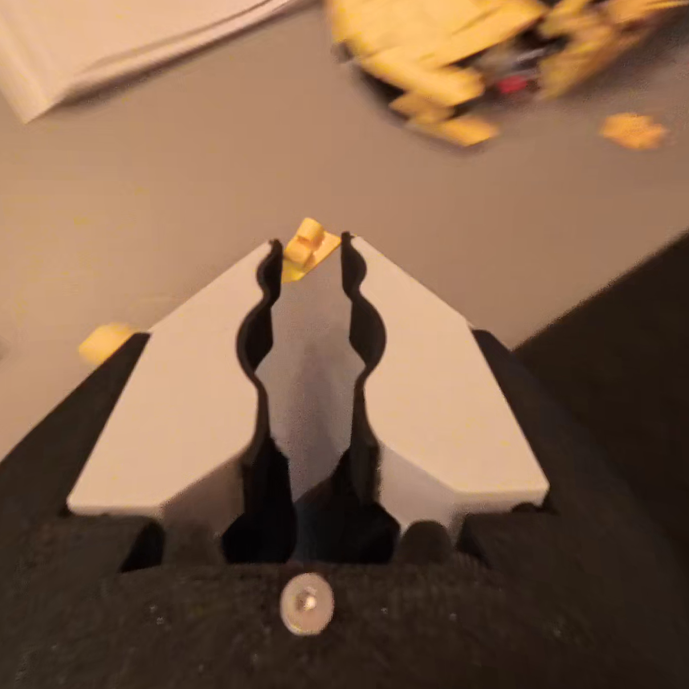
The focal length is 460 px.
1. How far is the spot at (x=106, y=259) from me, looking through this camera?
It's 18.6 cm away.
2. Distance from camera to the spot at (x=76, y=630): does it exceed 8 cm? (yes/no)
No.
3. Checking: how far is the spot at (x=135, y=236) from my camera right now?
It's roughly 19.0 cm from the lens.
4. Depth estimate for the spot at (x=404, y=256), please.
21.3 cm, roughly.
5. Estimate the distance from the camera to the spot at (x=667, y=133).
About 26.3 cm.
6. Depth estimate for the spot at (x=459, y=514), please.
Close to 6.8 cm.
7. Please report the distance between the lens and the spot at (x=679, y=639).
Roughly 5.8 cm from the viewpoint.
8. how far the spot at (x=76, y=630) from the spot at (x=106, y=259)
Somewhere around 16.8 cm.
